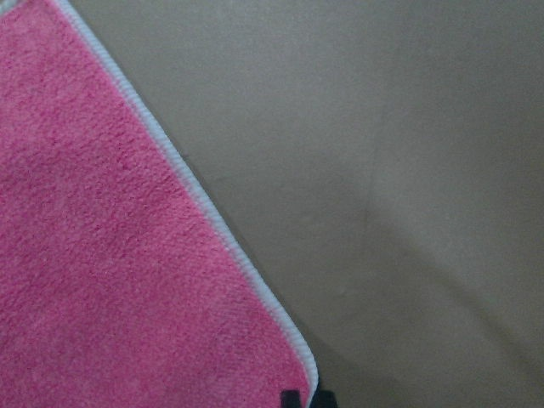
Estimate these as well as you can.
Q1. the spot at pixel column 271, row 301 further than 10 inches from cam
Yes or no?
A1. No.

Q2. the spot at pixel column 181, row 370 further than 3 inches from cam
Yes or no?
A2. Yes.

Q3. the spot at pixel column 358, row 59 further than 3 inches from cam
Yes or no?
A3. Yes.

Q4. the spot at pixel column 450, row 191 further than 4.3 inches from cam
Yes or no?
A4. Yes.

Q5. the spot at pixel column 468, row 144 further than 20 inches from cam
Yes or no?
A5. No.

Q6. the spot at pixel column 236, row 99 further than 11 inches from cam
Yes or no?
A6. No.

